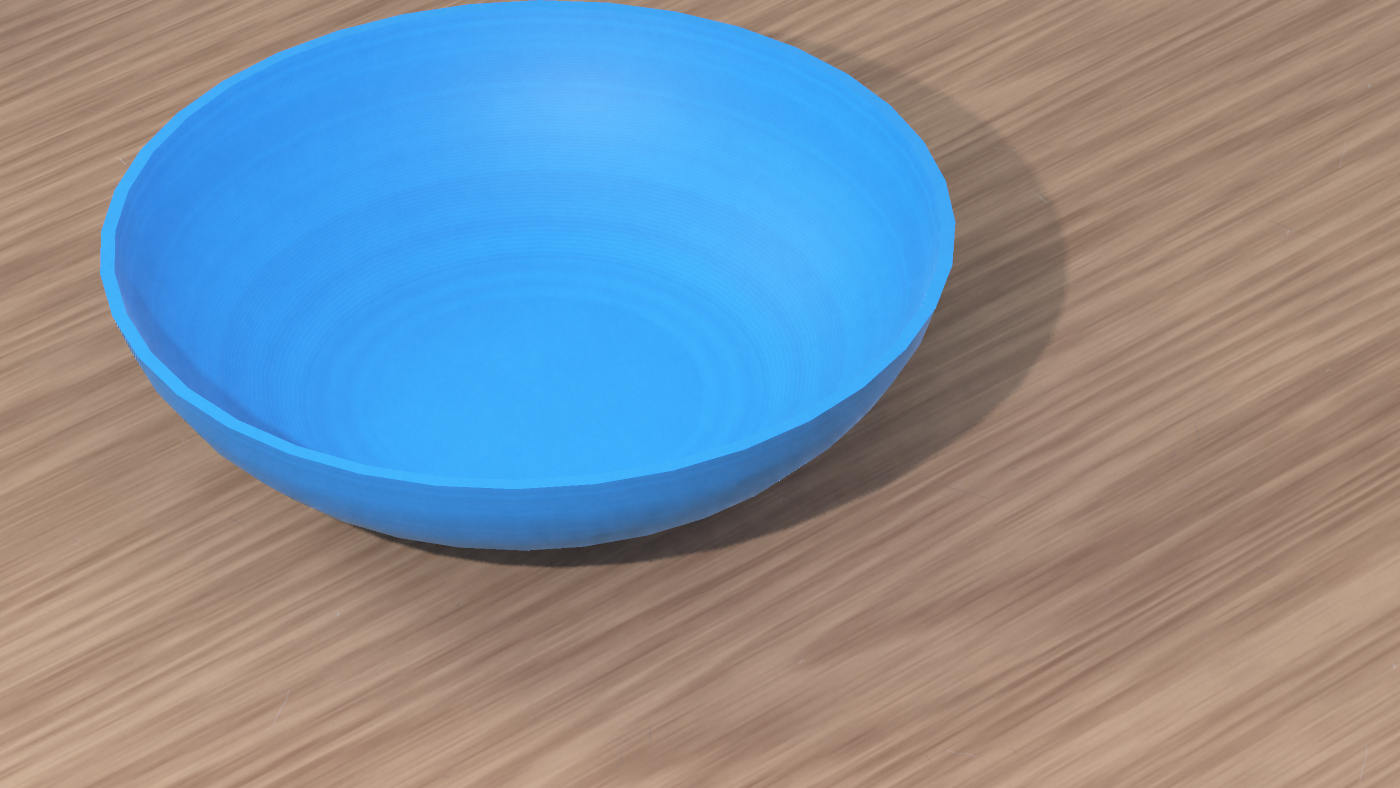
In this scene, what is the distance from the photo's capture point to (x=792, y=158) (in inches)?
41.09

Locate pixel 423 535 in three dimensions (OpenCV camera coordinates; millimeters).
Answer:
(-56, 28, 941)

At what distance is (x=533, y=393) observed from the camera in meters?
1.016

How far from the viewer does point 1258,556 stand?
974mm

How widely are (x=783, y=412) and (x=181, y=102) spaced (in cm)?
19.8

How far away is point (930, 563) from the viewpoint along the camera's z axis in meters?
0.973

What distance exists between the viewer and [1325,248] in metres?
1.063

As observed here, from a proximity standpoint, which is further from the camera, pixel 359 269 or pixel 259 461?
pixel 359 269

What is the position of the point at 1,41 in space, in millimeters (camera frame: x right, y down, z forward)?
(-170, -86, 1140)

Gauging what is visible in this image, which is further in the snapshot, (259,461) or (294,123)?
(294,123)

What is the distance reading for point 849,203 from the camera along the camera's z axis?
1.030 meters

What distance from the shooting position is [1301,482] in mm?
994

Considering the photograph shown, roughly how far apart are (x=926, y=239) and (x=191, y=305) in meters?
0.159

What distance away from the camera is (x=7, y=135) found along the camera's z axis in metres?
1.107

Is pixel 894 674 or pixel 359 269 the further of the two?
pixel 359 269

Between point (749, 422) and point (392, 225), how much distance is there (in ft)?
0.338

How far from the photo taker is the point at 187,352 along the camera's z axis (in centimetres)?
99.6

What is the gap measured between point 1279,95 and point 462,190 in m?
0.201

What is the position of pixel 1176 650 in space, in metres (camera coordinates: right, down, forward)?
(0.097, 0.052, 0.950)

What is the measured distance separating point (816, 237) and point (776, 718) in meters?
0.141

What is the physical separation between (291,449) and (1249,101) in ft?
0.960
